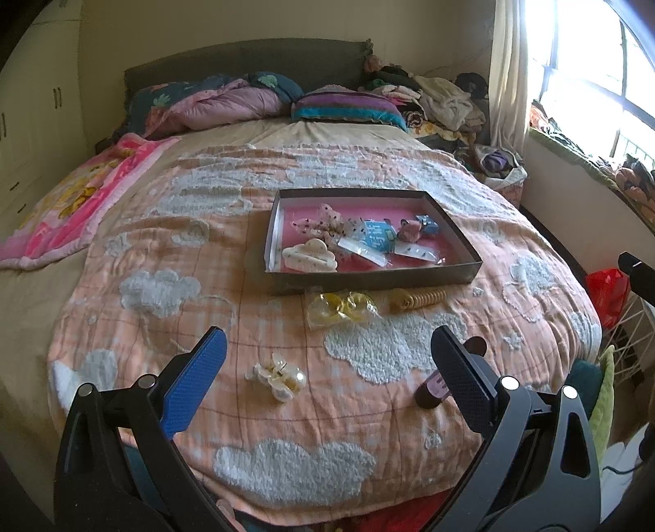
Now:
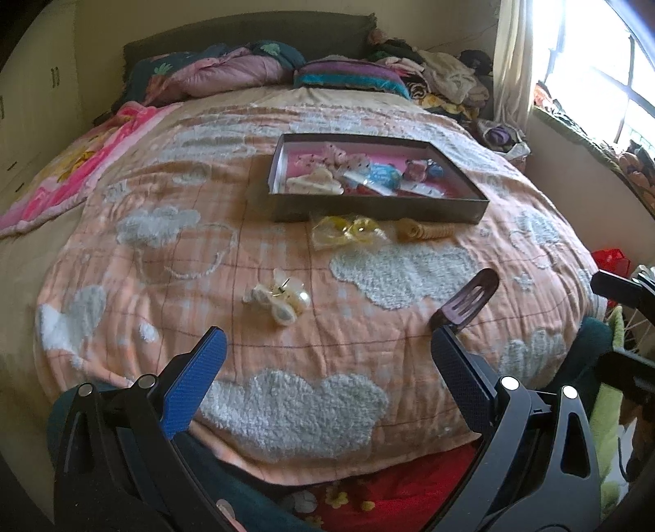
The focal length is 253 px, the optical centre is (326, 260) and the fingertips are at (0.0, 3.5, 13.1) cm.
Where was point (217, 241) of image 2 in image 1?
[218, 317]
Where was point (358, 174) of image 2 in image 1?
[353, 240]
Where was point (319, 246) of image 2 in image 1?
[314, 327]
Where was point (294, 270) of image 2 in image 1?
[291, 348]
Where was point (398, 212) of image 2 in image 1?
[391, 283]
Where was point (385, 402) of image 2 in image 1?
[373, 463]
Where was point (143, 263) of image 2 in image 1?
[150, 332]
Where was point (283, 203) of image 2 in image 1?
[280, 280]
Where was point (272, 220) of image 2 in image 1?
[270, 294]
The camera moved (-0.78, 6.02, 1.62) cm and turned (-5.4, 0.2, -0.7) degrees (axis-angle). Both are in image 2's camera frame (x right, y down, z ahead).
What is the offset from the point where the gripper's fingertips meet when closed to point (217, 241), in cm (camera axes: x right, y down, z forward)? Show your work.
In image 1: (218, 317)
Lens distortion: too large to triangulate
Estimated depth ≈ 26.4 cm
Right of the camera ≈ -12.2 cm
Down from the camera ≈ -2.1 cm
Offset = (right, down, depth) − fingertips = (-12.2, -2.1, 26.4) − (0.0, 3.5, 13.1) = (-12.2, -5.6, 13.3) cm
Would the fingertips close on that exact spot? no
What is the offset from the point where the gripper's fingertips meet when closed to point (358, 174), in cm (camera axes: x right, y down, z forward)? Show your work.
In image 1: (353, 240)
Lens distortion: too large to triangulate
Estimated depth ≈ 33.8 cm
Right of the camera ≈ 4.5 cm
Down from the camera ≈ -12.1 cm
Offset = (right, down, depth) − fingertips = (4.5, -12.1, 33.8) − (0.0, 3.5, 13.1) = (4.5, -15.6, 20.7) cm
Would the fingertips close on that exact spot? no
